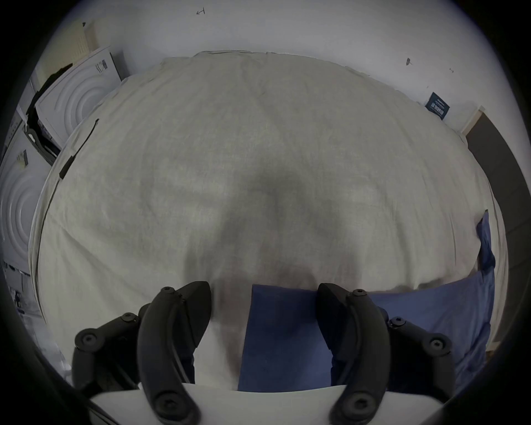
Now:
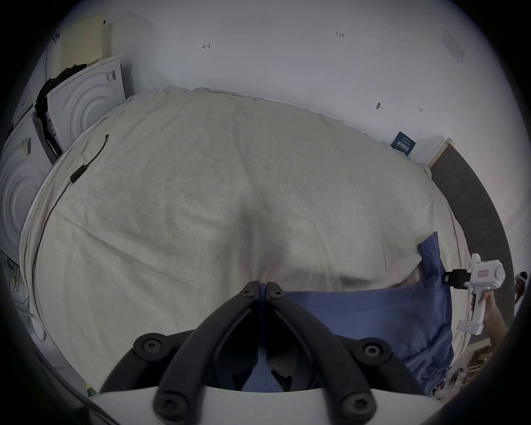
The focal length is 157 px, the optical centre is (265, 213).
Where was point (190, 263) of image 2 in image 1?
[173, 275]
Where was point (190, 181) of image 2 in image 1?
[178, 138]
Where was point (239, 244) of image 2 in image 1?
[259, 236]
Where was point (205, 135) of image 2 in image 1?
[204, 86]
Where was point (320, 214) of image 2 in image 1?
[386, 177]
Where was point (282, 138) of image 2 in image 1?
[309, 81]
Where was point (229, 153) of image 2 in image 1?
[238, 98]
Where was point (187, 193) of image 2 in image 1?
[172, 156]
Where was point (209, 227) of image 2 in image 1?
[203, 206]
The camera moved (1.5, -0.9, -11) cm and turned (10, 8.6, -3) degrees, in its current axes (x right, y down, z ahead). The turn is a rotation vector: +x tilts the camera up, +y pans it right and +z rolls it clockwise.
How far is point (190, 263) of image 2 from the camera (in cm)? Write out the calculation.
Same point in image 1: (173, 275)
Lens distortion: too large to triangulate
Estimated depth ~ 18.9 cm
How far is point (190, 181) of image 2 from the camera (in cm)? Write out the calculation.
Same point in image 1: (178, 138)
Lens distortion: too large to triangulate
Estimated depth ~ 26.0 cm
